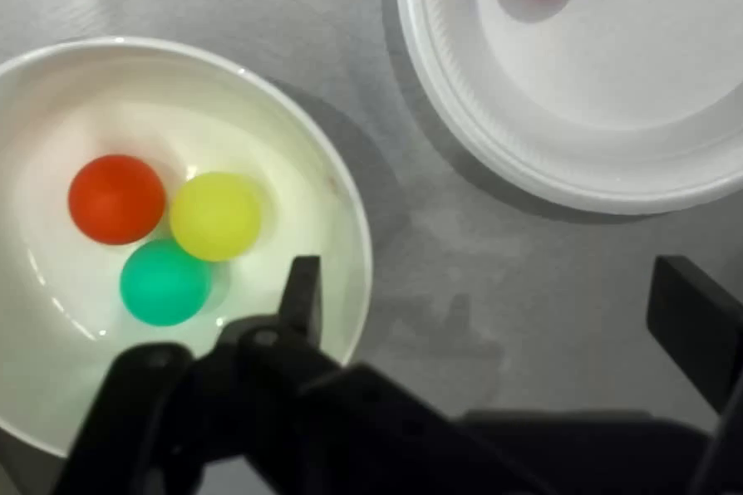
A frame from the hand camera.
Query: To spot the green ball near x=164, y=281 near the end of an edge-to-edge sweep of the photo, should the sweep begin at the right or left edge? Return JSON.
Result: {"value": "right"}
Query: Which side of the frame should the arm head for if it wants to avoid the orange-red ball near x=116, y=197: right or left? Return JSON.
Result: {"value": "right"}
Query: If the camera rolled a full turn around its lens axis, which side of the image would the yellow ball near x=216, y=215 be on, left or right? Return JSON.
Result: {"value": "left"}
